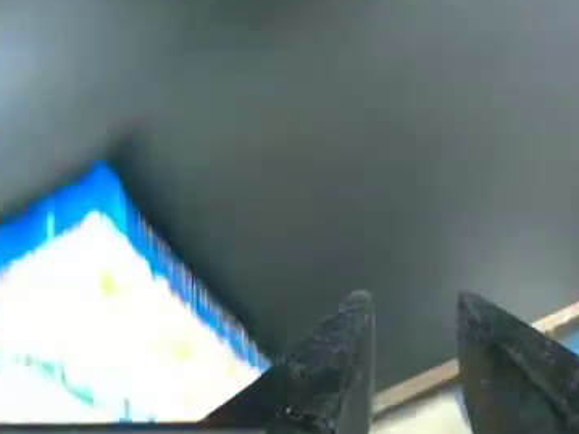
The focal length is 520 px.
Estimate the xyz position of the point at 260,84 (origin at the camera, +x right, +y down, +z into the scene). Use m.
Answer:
(-0.009, -0.047, 0.189)

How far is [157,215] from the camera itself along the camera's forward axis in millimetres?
216

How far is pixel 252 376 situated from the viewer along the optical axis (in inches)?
9.45

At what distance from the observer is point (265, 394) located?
0.065 metres

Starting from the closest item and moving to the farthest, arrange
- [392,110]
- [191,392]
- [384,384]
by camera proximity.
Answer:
[392,110] → [191,392] → [384,384]

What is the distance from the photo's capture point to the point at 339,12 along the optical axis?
0.177 metres

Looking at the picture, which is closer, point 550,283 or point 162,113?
point 162,113

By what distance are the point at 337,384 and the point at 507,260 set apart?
0.709 ft

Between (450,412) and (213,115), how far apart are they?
0.245 metres

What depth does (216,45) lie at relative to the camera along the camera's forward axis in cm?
18.0

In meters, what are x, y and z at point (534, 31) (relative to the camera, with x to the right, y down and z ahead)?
(0.092, -0.070, 0.186)

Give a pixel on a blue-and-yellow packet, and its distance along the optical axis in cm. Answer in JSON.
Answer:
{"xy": [58, 315], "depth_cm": 19.6}

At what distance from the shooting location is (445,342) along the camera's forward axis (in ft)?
0.936

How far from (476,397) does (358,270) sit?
160 mm

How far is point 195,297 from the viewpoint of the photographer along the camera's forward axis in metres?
0.216

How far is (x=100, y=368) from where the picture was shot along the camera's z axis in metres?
0.213

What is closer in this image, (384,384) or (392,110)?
(392,110)

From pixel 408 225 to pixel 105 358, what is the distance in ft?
0.445
